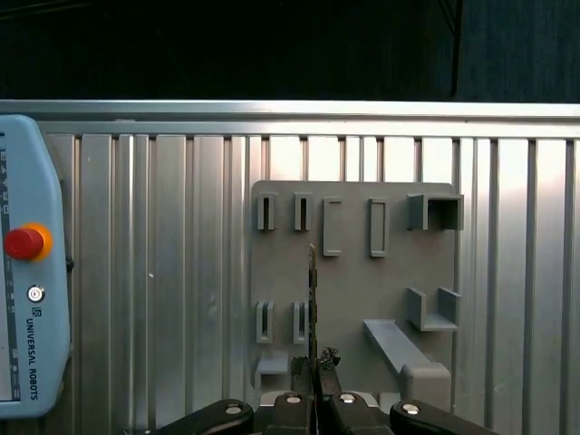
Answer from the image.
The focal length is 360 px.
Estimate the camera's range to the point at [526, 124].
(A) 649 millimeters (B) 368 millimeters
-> (B) 368 millimeters
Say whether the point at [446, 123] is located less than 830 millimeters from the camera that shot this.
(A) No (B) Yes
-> (B) Yes
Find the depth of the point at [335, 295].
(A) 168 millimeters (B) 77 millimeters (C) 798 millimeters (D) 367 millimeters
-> (D) 367 millimeters
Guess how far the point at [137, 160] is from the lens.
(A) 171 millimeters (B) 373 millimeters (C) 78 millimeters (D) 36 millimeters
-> (B) 373 millimeters
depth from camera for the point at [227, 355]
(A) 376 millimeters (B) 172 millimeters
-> (A) 376 millimeters
